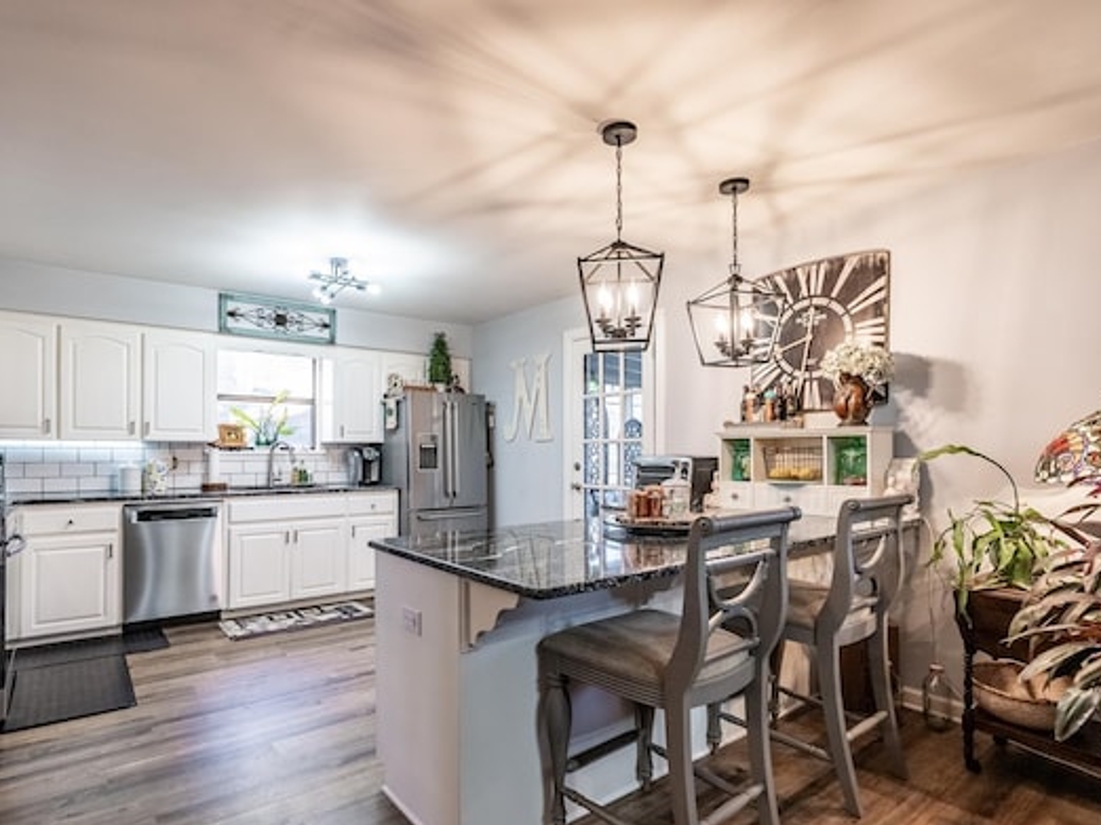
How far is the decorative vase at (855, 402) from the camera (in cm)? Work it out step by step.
Edges: (851, 373), (851, 426)
Real size: about 24.4 cm
Apparent size = 426 - 373 = 53 px
Focal length: about 640 px
Depth = focal length * real size / apparent size = 640 * 24.4 / 53 = 294.6 cm
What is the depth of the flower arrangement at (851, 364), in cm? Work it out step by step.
Edges: (820, 360), (892, 372)
Real size: about 33.5 cm
Apparent size = sqrt((892 - 820)^2 + (372 - 360)^2) = 73 px
Depth = focal length * real size / apparent size = 640 * 33.5 / 73 = 293.7 cm
